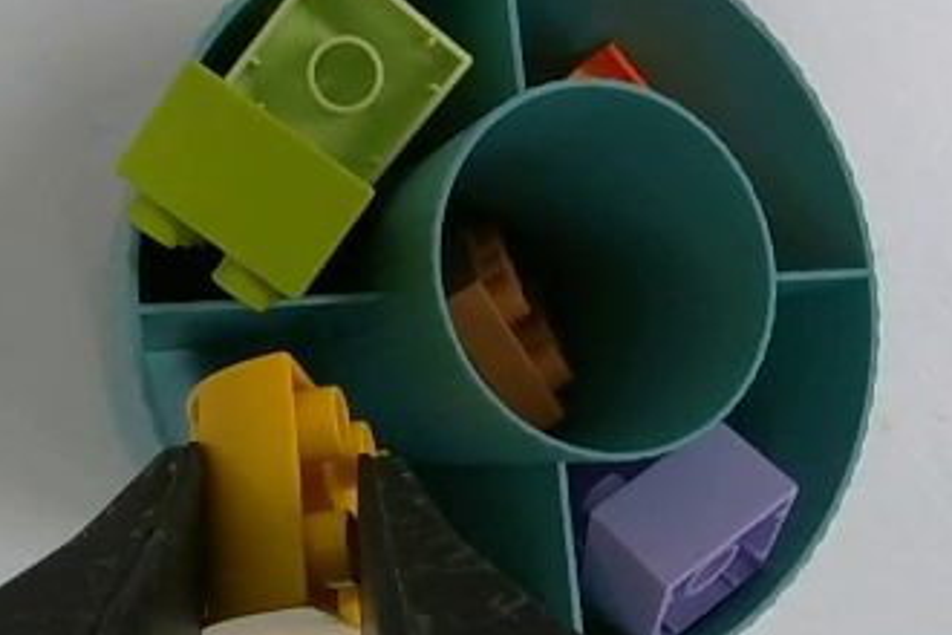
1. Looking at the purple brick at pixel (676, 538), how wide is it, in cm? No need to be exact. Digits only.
4
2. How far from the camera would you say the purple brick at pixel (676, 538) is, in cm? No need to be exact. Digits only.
19
